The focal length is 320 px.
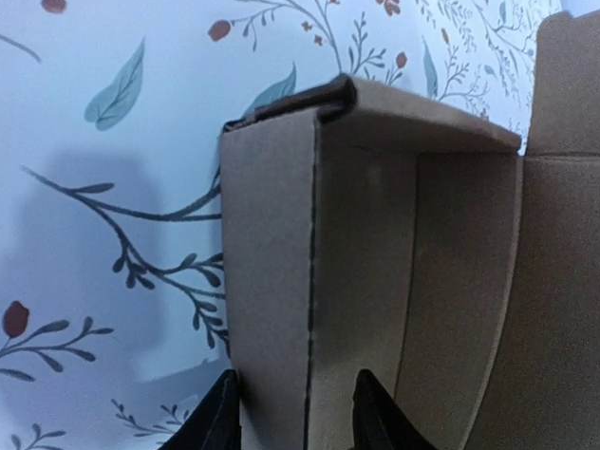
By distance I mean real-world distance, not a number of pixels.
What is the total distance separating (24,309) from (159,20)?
8.7 centimetres

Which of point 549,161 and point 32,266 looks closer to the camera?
point 32,266

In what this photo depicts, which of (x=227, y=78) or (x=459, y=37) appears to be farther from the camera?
(x=459, y=37)

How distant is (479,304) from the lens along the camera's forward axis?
111mm

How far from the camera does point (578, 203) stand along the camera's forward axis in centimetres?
7.9

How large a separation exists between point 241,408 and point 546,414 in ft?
0.38

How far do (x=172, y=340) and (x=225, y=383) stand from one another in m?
0.02

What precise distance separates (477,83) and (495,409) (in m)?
0.18

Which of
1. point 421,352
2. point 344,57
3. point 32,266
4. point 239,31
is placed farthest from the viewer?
point 421,352

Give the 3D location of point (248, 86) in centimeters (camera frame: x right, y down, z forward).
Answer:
(-1.6, -4.2, 9.0)

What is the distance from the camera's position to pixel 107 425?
78mm

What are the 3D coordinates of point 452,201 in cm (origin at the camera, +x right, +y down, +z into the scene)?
(6.0, -0.9, 11.9)

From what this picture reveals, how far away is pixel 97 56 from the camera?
65 mm

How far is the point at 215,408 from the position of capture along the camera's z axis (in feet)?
0.23

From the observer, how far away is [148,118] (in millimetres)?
76

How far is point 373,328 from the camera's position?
0.13 meters

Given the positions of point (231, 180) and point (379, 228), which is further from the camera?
point (379, 228)

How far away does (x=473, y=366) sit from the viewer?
112mm

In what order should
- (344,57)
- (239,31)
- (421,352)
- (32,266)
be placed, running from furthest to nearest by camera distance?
1. (421,352)
2. (344,57)
3. (239,31)
4. (32,266)

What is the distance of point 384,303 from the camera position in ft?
0.43

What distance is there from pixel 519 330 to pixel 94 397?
147mm

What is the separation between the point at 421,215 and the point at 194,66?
10.4 centimetres

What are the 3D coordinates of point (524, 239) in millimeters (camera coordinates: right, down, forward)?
(81, 6, 97)
